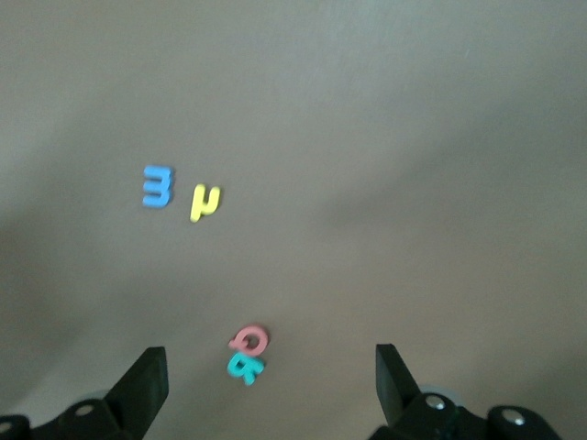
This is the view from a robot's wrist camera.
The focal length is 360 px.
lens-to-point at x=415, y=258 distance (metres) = 0.373
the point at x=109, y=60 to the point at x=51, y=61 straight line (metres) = 0.050
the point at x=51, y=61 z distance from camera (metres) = 0.314
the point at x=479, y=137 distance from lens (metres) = 0.357
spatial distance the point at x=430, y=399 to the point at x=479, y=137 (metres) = 0.322
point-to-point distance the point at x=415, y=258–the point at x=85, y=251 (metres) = 0.332
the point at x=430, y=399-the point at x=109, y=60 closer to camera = point at x=430, y=399
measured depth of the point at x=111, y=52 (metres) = 0.317
